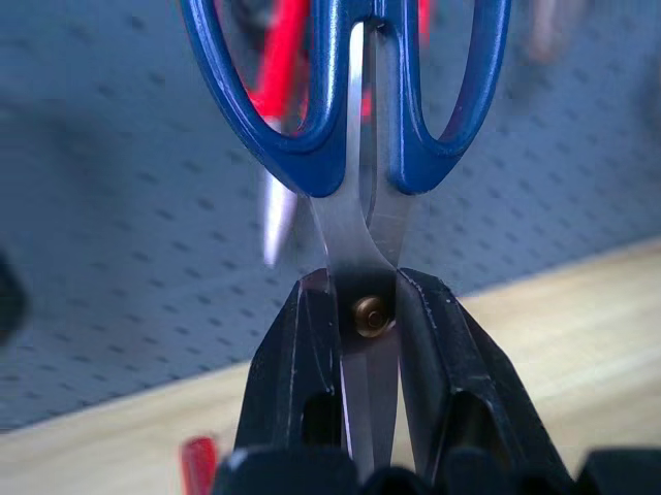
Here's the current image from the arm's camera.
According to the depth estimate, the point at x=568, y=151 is 280 millimetres from the camera.
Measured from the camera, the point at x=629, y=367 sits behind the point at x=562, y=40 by 51 millimetres.
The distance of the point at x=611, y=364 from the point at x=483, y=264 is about 112 millimetres.
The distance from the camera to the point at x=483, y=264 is 322 millimetres.
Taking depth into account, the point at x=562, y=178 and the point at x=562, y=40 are 99 millimetres apart.
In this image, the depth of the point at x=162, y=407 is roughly 314 millimetres.
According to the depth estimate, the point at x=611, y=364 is 286 millimetres from the camera.
